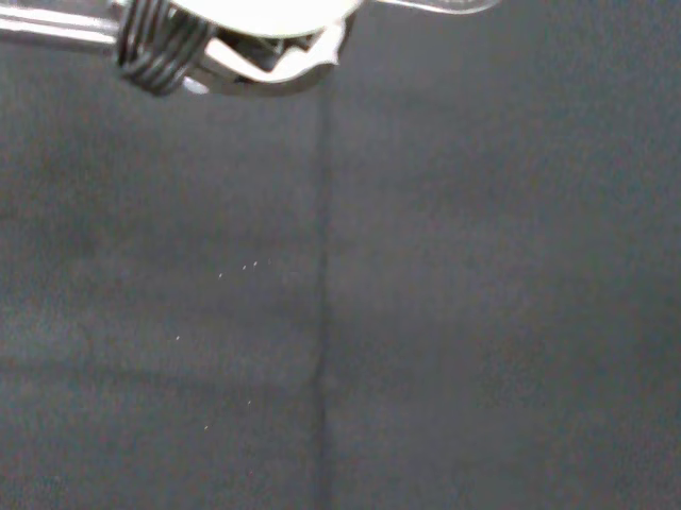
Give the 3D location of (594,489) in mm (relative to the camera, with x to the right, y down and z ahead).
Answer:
(94, 88, 246)

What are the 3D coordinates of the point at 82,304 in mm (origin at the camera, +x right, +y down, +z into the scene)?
(-99, 18, 248)

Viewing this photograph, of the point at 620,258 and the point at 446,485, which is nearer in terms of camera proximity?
the point at 446,485

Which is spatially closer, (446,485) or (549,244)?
(446,485)

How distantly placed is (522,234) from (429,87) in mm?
92

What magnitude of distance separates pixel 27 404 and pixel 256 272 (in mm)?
95

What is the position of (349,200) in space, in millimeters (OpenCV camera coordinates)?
(3, -25, 291)

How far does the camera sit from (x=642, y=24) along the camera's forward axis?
38.7 cm

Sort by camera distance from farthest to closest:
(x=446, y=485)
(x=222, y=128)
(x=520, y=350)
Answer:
(x=222, y=128) > (x=520, y=350) > (x=446, y=485)

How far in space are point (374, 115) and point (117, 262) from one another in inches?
5.51

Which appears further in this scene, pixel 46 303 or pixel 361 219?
pixel 361 219

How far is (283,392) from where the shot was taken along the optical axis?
0.244 m

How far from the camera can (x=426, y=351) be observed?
26.2cm

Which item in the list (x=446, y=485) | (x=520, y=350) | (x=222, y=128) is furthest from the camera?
(x=222, y=128)

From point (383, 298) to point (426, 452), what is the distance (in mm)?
64

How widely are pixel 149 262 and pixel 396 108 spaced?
0.143 m

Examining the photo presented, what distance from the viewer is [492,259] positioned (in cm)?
28.9

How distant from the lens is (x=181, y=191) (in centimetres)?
27.9

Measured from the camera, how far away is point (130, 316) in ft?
0.815

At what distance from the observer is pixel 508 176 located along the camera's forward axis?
31.4 cm

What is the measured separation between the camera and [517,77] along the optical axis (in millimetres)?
348

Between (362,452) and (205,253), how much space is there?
101mm

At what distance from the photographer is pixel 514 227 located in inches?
11.80
